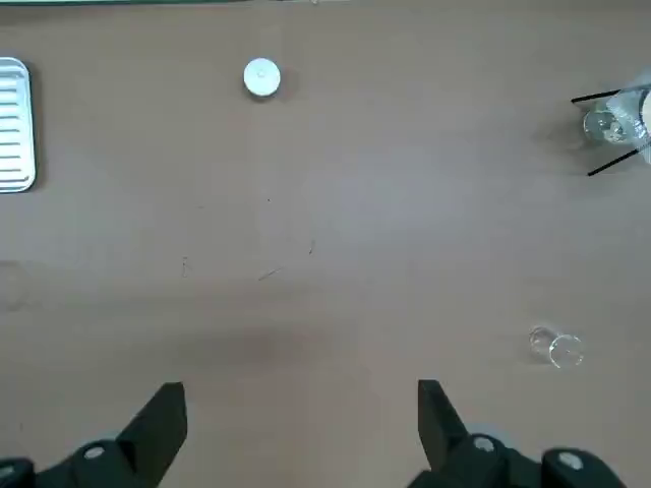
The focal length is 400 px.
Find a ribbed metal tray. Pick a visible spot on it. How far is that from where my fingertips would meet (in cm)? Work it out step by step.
Where the fingertips would meet: at (305, 383), depth ≈ 15.6 cm
Ribbed metal tray: at (16, 127), depth ≈ 59.5 cm
Ahead = object depth − fingertip depth = 59.5 − 15.6 = 43.9 cm
Right of the fingertips ≈ -46.3 cm
Down from the fingertips ≈ -23.4 cm
Straight-line distance = √(ahead² + right² + down²) = √(43.9² + (-46.3)² + (-23.4)²) = 68.0 cm
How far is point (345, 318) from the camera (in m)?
0.61
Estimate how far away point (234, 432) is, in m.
0.61
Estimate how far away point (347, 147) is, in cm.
60.4
